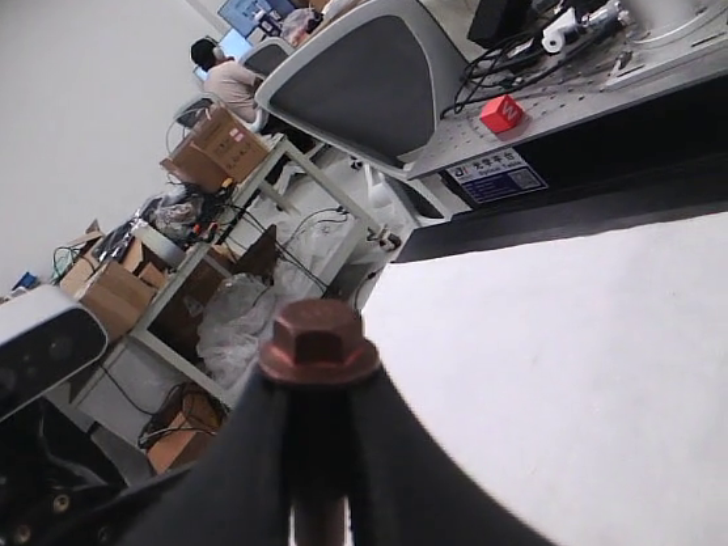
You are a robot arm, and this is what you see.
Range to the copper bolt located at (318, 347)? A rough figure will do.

10 cm

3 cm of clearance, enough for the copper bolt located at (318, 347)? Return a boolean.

true

